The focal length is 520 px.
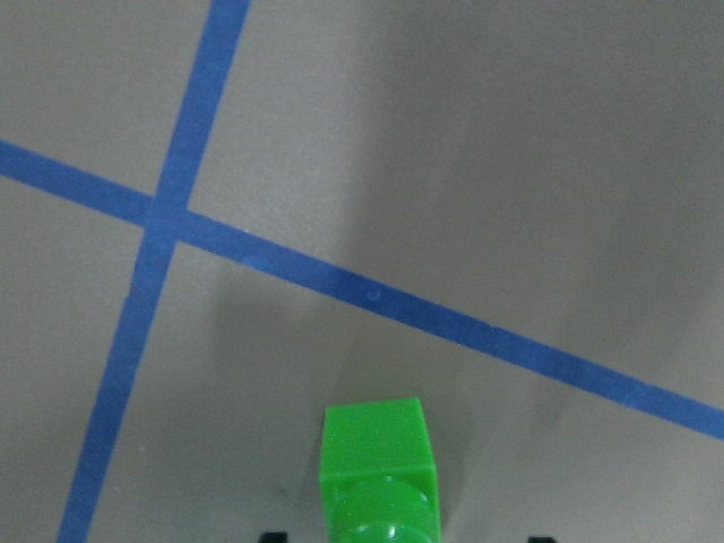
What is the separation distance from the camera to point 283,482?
0.588ft

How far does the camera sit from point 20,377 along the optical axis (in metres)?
0.167

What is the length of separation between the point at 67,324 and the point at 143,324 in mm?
23

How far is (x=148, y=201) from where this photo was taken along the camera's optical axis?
0.505 feet

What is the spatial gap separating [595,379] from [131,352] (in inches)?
5.90

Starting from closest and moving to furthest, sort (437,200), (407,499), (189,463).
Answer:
(407,499), (437,200), (189,463)

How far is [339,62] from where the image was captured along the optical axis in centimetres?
14.5

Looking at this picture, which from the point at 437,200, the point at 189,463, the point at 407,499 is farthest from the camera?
the point at 189,463

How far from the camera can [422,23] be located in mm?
143

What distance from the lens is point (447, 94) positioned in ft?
0.484

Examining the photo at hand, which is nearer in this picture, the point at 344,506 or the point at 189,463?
the point at 344,506

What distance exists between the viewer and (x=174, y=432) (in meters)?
0.174

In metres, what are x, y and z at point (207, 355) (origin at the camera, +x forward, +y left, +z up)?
(0.167, 0.050, -0.027)

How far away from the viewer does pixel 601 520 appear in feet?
0.609

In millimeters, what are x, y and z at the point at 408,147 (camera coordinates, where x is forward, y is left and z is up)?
(151, -13, 35)

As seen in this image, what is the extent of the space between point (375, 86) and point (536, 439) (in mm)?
126

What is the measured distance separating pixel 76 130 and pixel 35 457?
0.361ft

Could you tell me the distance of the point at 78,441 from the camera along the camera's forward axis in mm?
174

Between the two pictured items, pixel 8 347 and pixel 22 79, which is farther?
pixel 8 347

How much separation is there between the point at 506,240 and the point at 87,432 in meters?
0.149

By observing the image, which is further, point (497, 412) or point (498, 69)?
point (497, 412)

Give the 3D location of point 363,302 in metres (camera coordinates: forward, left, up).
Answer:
(0.163, 0.000, -0.010)

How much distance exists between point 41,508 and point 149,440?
0.158 ft
